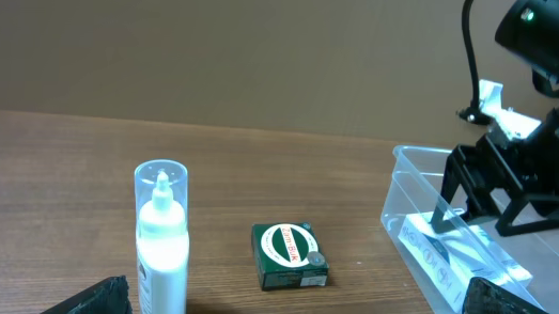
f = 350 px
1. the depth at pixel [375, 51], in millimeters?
581 mm.
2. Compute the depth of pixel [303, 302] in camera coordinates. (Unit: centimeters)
I'd say 30.1 cm.
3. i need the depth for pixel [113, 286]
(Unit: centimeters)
Close to 8.9 cm.
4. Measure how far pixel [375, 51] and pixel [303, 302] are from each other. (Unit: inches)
That's roughly 17.2 in.
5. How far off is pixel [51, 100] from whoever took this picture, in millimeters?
That's 558 mm.
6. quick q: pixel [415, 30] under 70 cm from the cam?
Yes.
